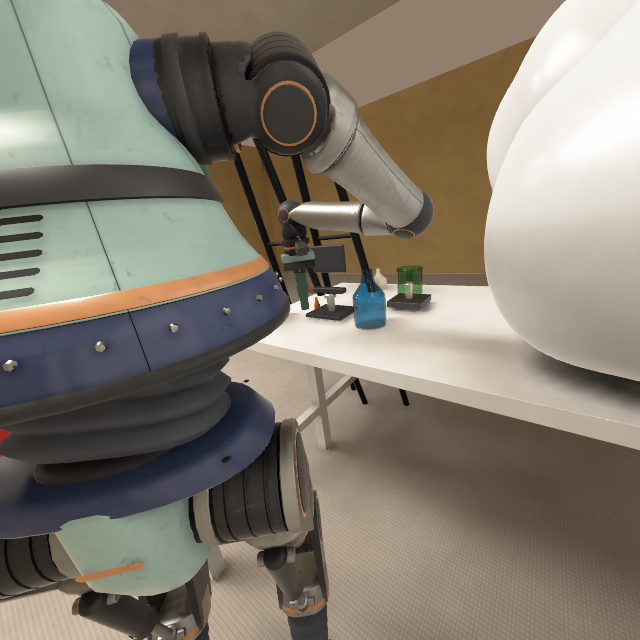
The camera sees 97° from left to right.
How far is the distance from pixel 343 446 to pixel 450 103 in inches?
193.30

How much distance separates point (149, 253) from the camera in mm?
223

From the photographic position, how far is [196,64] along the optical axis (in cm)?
27.0

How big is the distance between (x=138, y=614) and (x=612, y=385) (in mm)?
853

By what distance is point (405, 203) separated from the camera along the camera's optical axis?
46.1 centimetres

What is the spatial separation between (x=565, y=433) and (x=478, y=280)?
3.228m

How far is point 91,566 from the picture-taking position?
252 millimetres

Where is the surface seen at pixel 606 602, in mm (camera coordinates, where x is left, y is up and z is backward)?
(-778, -767, -763)

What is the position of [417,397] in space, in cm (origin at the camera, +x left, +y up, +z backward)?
(-59.2, -47.0, -170.5)

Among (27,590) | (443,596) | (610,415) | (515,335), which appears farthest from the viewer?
(443,596)

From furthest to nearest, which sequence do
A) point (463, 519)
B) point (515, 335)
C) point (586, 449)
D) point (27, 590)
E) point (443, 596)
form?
1. point (586, 449)
2. point (463, 519)
3. point (443, 596)
4. point (515, 335)
5. point (27, 590)

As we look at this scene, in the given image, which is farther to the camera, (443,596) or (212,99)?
(443,596)

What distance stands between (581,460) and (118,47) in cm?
177.9

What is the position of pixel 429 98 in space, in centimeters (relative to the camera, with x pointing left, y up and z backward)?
(-162.6, 328.8, -417.2)

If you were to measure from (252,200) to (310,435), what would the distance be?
3.936 feet

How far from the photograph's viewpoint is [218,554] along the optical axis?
3.043ft

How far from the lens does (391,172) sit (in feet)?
1.371

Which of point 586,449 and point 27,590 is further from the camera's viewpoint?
point 586,449

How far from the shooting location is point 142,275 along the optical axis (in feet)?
0.696

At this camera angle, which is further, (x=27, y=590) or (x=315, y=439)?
(x=315, y=439)

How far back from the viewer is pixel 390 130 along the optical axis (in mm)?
4626

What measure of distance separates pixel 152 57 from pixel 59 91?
8.9 cm

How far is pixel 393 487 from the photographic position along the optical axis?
1.163 metres
